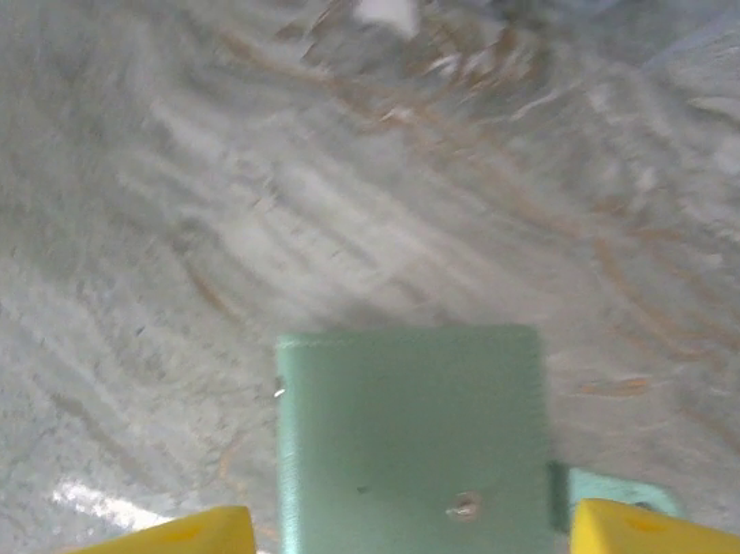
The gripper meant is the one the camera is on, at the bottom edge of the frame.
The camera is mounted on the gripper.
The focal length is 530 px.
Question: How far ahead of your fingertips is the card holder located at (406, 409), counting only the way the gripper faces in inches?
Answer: Roughly 2.3 inches

